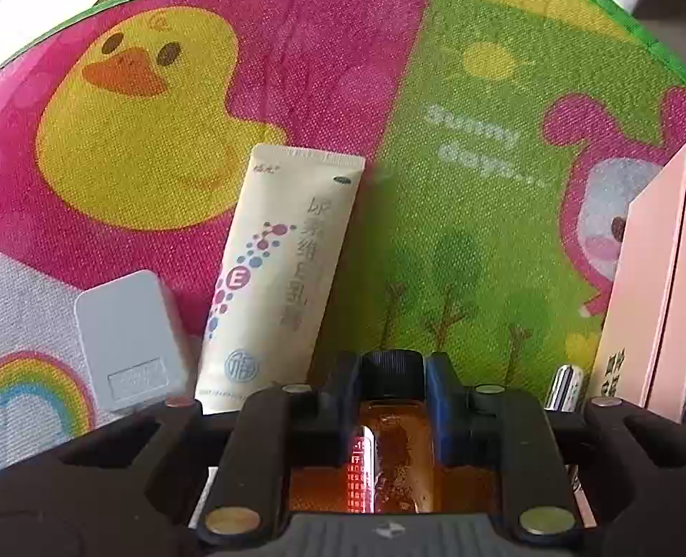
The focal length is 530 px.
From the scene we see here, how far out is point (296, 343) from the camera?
0.555 ft

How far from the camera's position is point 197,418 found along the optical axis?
91 millimetres

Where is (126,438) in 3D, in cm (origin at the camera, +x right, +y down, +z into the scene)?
(-3.6, 2.7, 8.0)

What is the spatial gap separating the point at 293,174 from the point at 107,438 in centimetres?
13.9

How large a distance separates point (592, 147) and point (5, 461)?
278 millimetres

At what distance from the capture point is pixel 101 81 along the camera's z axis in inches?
8.76

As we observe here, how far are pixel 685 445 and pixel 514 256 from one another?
13.5cm

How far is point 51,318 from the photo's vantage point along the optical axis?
0.615 feet

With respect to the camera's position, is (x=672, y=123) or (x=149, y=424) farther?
(x=672, y=123)

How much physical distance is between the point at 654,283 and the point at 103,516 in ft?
0.536

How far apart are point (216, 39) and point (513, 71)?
14.2cm

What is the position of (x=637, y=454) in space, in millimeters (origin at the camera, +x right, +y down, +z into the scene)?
(43, 27, 67)

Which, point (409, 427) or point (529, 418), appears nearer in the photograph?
point (529, 418)

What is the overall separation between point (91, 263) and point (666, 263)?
208 millimetres

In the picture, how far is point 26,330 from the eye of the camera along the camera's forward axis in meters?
0.185

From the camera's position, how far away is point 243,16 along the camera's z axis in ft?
0.777

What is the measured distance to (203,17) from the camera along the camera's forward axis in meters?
0.236

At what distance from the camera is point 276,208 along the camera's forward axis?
191 mm

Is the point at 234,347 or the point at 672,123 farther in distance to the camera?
the point at 672,123

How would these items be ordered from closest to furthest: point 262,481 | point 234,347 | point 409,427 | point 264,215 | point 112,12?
1. point 262,481
2. point 409,427
3. point 234,347
4. point 264,215
5. point 112,12

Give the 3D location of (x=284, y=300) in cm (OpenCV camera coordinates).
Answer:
(-1.9, 0.7, 17.2)

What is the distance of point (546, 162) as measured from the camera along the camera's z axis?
0.210 meters

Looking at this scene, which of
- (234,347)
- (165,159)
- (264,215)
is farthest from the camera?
(165,159)
